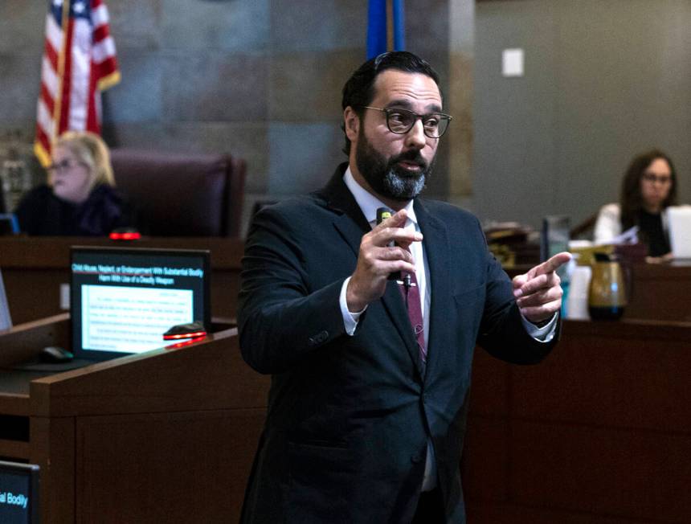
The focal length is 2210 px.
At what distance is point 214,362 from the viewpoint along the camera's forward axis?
4609 millimetres

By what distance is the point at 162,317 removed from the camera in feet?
17.2

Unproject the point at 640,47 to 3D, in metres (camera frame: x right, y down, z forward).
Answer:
(2.03, -1.47, 15.15)

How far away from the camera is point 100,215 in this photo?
32.4 ft

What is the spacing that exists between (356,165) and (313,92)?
33.5 ft

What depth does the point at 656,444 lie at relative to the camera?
21.0ft

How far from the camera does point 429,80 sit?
3.55 meters

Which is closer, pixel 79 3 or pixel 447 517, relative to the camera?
pixel 447 517

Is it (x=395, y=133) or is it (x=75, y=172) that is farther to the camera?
(x=75, y=172)

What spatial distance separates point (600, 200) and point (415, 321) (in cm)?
1222

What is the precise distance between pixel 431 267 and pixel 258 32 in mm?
10369

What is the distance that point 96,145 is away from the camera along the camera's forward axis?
33.3 feet

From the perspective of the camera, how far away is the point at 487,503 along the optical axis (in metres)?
6.78

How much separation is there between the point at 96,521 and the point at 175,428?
31 cm

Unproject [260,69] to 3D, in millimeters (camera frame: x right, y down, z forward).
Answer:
(-531, -1205, 13820)

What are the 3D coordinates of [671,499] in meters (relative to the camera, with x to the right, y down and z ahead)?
(0.93, 0.68, 6.33)

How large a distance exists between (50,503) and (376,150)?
1.14m

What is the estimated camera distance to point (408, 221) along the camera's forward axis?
3.67 metres

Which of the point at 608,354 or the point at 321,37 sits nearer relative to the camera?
the point at 608,354

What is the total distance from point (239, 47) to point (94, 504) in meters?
9.68

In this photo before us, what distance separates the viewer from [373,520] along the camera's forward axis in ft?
11.0

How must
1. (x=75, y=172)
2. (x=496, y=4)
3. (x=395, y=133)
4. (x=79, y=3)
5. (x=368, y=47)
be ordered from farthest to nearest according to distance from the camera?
(x=496, y=4)
(x=79, y=3)
(x=75, y=172)
(x=368, y=47)
(x=395, y=133)

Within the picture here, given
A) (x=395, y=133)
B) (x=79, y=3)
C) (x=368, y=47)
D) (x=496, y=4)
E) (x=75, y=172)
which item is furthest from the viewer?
(x=496, y=4)
